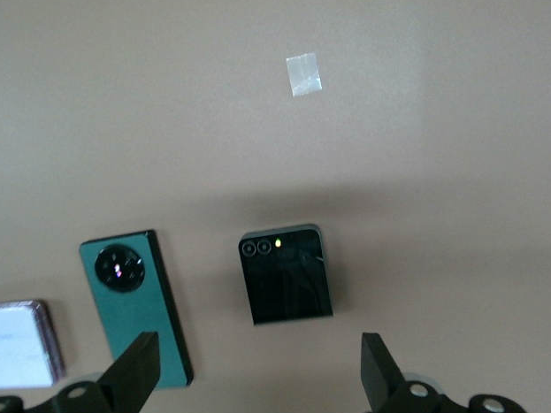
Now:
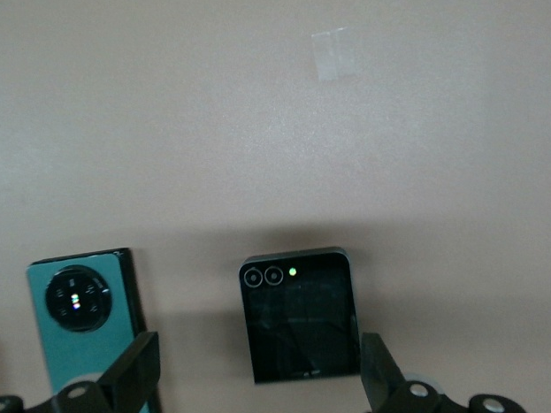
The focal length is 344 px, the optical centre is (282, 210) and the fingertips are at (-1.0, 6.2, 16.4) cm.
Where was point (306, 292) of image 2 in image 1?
[289, 258]
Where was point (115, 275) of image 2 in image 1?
[146, 251]
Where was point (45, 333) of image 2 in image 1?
[97, 295]
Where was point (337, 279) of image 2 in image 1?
[311, 247]
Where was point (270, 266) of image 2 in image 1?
[261, 240]
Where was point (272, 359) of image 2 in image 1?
[266, 307]
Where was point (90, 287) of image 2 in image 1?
[128, 260]
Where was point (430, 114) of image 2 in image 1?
[380, 120]
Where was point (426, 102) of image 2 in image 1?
[377, 110]
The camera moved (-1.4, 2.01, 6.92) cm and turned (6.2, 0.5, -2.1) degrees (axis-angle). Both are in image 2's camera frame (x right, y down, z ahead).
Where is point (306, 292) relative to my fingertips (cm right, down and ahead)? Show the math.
Same point in image 1: (289, 258)
Lens distortion: small
Without the rotation = (289, 258) rotated by (-6.2, -0.5, 2.1) degrees = (284, 297)
Parallax in x = 284 - 306 = -22 px
Pixels from centre = 284 - 282 = 2 px
Depth = (focal length · move right - pixels from centre · move ahead) / parallax = (344 · (-1.4) - 2 · 6.92) / (-22) = (-481.6 - 13.84) / (-22) = -495.44 / (-22) = 22.5 cm
Right of the camera = (x - centre x) · depth / focal length = (306 - 282) · 22.5 / 344 = 1.6 cm
Down from the camera = (y - centre y) · depth / focal length = (292 - 210) · 22.5 / 344 = 5.4 cm
From the fingertips = (right, down, depth) - fingertips = (1.6, 5.4, 22.5) - (-1.0, 6.2, 16.4) = (2.6, -0.8, 6.1) cm
If I closed now, would that point be between the fingertips? no
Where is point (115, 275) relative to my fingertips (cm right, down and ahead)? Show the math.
Same point in image 1: (146, 251)
Lens distortion: small
Without the rotation = (146, 251) rotated by (-6.2, -0.5, 2.1) degrees = (138, 284)
Parallax in x = 138 - 115 = 23 px
Pixels from centre = 138 - 282 = -144 px
Depth = (focal length · move right - pixels from centre · move ahead) / parallax = (344 · (-1.4) - (-144) · 6.92) / 23 = (-481.6 - (-996.48)) / 23 = 514.88 / 23 = 22.4 cm
Right of the camera = (x - centre x) · depth / focal length = (115 - 282) · 22.4 / 344 = -10.9 cm
Down from the camera = (y - centre y) · depth / focal length = (275 - 210) · 22.4 / 344 = 4.2 cm
From the fingertips = (right, down, depth) - fingertips = (-10.9, 4.2, 22.4) - (-1.0, 6.2, 16.4) = (-9.9, -2.0, 6.0) cm
If I closed now, would that point be between the fingertips? no
